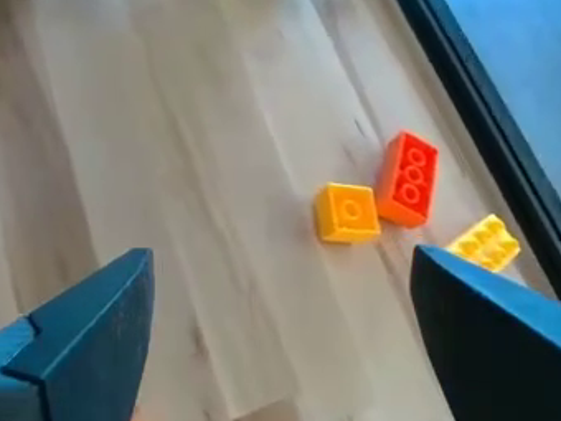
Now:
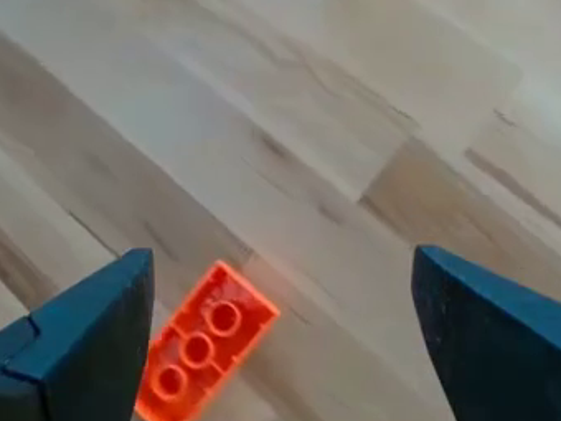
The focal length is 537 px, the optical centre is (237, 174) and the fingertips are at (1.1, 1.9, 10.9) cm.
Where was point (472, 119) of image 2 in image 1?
[334, 414]
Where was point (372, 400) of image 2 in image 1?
out of view
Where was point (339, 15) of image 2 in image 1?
[290, 280]
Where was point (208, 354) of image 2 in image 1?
out of view
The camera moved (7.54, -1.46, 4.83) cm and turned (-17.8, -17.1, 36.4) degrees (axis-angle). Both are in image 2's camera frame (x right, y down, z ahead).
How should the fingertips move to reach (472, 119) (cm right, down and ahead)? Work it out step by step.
Match in image 1: (334, 414)
Lens distortion: small
With the camera's turn undone = (334, 414) rotated by (17.8, 17.1, -36.4) degrees = (578, 101)
Disparity in x = 578 − 472 = 106 px
Pixels from centre = 578 − 237 = 341 px
Depth = (focal length × move right − pixels from centre × move ahead) ÷ disparity = (537 × 7.54 − 341 × 4.83) ÷ 106 = (4048.98 − 1647.03) ÷ 106 = 2401.95 ÷ 106 = 22.7 cm
Right of the camera = (x − centre x) × depth ÷ focal length = (472 − 237) × 22.7 ÷ 537 = 9.9 cm
Down from the camera = (y − centre y) × depth ÷ focal length = (119 − 174) × 22.7 ÷ 537 = -2.3 cm
Offset = (right, down, depth) − fingertips = (9.9, -2.3, 22.7) − (1.1, 1.9, 10.9) = (8.8, -4.2, 11.8) cm
Would the fingertips close on that exact spot? no
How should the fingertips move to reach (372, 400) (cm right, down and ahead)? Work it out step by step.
Match in image 1: out of view, so can't triangulate
Estimated depth ≈ 21.4 cm
Right of the camera = (x − centre x) × depth ÷ focal length = (372 − 237) × 21.4 ÷ 537 = 5.4 cm
Down from the camera = (y − centre y) × depth ÷ focal length = (400 − 174) × 21.4 ÷ 537 = 9.0 cm
Offset = (right, down, depth) − fingertips = (5.4, 9.0, 21.4) − (1.1, 1.9, 10.9) = (4.3, 7.1, 10.5) cm
Would the fingertips close on that exact spot? no
